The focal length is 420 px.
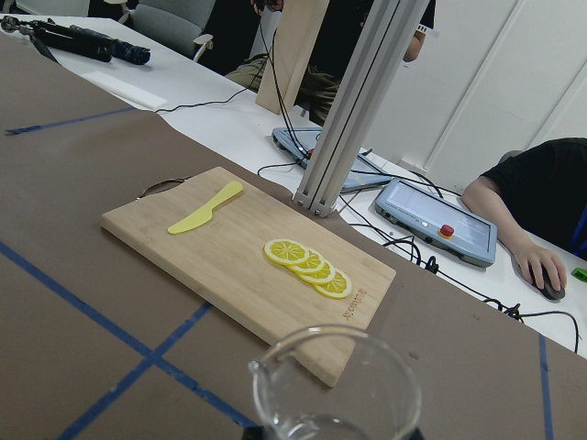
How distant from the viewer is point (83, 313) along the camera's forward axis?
408 mm

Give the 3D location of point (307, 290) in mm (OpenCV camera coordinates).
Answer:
(16, 87, 516)

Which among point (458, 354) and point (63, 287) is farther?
point (458, 354)

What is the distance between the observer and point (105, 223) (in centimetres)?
50.2

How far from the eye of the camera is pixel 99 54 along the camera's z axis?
1210mm

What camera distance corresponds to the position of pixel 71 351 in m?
0.371

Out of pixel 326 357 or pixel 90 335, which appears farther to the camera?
pixel 326 357

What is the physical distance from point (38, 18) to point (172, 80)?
1.366 ft

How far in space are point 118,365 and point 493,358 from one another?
45.8 centimetres

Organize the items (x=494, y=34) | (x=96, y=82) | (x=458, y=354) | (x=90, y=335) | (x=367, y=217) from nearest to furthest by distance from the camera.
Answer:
(x=90, y=335) < (x=458, y=354) < (x=367, y=217) < (x=96, y=82) < (x=494, y=34)

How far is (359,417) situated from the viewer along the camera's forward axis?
1.359ft

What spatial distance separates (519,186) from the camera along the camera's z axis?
123.5 centimetres

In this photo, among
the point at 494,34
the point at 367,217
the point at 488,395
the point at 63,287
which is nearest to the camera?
the point at 63,287

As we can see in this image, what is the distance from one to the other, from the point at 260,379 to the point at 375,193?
0.768m

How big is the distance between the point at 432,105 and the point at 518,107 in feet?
1.429

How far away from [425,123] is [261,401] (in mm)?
2314

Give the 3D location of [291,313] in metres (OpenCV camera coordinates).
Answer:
(-0.004, 0.106, 0.475)

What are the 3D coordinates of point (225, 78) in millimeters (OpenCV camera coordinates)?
(-242, -490, 1478)

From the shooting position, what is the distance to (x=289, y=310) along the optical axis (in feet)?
1.566

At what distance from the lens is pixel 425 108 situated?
7.901 feet

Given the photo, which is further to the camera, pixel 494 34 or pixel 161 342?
pixel 494 34

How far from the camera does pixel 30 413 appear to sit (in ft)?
1.049

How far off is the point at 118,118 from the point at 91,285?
41.1 cm
